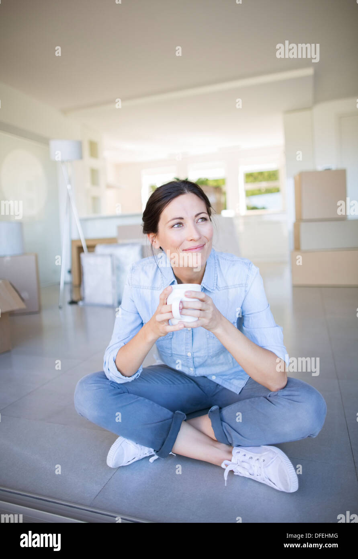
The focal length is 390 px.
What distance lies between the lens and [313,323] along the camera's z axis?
8.70 feet

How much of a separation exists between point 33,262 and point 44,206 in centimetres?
220

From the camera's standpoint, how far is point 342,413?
139 cm

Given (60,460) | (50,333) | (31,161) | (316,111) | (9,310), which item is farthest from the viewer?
(316,111)

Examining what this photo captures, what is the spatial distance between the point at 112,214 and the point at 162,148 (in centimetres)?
377

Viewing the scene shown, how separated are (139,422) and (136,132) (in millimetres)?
6737

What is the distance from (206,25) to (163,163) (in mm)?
6252

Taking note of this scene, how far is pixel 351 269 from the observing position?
157 inches

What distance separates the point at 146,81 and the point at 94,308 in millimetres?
3065

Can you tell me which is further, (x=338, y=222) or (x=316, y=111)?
(x=316, y=111)

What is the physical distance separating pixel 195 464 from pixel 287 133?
614 cm

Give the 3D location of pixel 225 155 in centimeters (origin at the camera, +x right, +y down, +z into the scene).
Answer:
(109, -293, 927)

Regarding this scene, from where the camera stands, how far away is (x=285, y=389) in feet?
3.40

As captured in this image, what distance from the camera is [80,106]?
559 centimetres

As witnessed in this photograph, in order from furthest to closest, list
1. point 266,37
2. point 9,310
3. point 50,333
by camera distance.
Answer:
point 266,37
point 50,333
point 9,310

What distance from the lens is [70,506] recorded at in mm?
953

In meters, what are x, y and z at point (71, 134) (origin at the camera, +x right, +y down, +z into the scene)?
(-1.63, -2.19, 5.95)

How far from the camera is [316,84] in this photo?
17.9 ft

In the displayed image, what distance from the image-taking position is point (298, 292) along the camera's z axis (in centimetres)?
386

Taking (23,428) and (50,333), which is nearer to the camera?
(23,428)

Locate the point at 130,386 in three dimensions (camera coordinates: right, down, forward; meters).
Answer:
(-0.14, 0.31, 1.14)

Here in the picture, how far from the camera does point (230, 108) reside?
599cm
